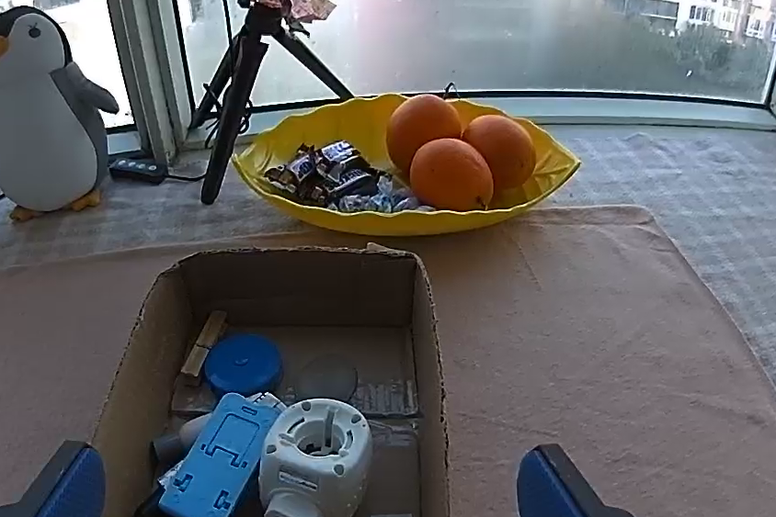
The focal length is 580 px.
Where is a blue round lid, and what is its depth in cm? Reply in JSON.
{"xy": [247, 363], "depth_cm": 35.5}
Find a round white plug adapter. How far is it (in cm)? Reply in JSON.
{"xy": [316, 464], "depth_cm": 26.2}
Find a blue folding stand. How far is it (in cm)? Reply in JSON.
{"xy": [215, 464], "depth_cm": 28.7}
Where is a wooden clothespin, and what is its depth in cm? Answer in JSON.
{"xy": [206, 344], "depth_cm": 37.3}
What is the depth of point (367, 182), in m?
0.51
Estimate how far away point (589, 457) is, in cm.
30.7
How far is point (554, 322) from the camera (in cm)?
38.9
